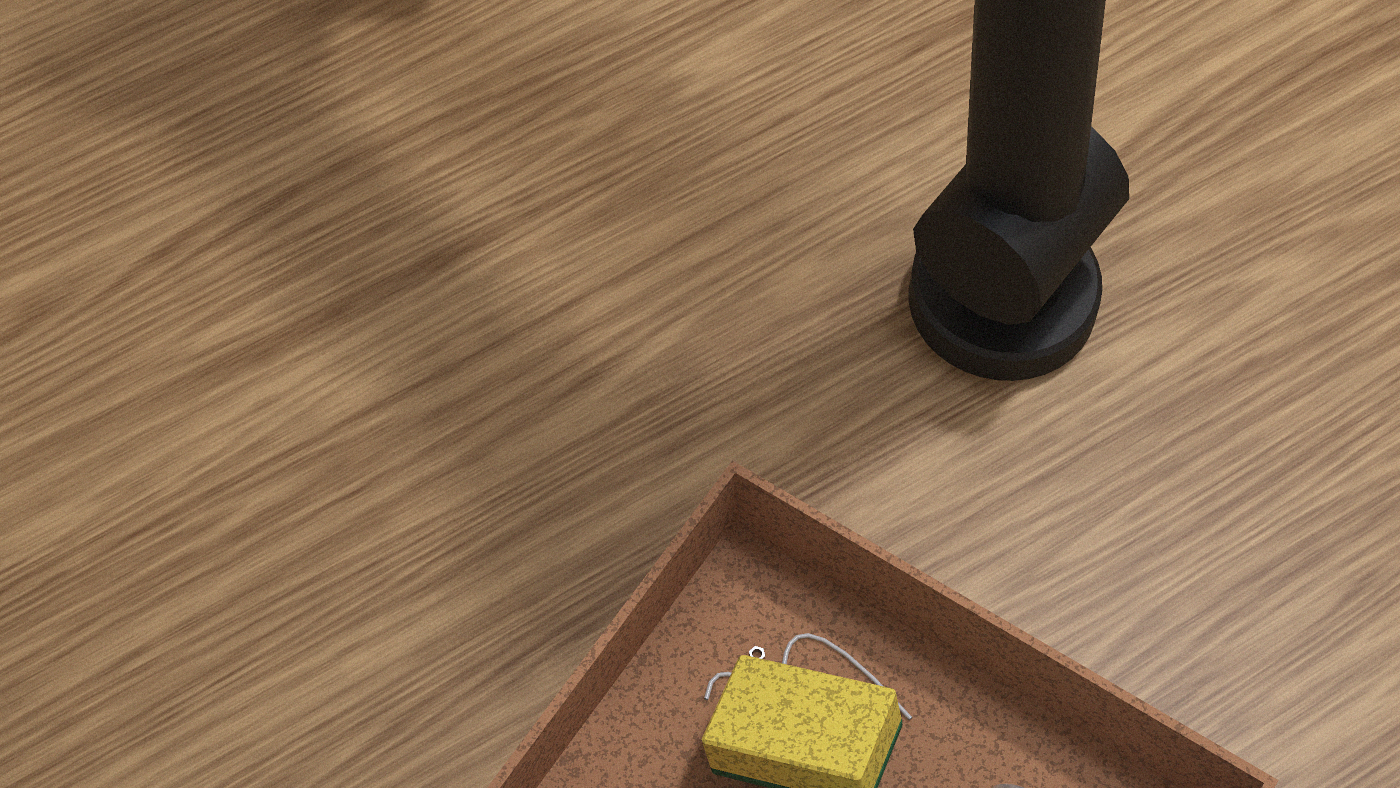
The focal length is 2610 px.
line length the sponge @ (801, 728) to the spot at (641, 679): 14cm.
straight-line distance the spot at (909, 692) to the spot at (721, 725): 15cm.
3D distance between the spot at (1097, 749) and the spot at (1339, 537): 24cm.
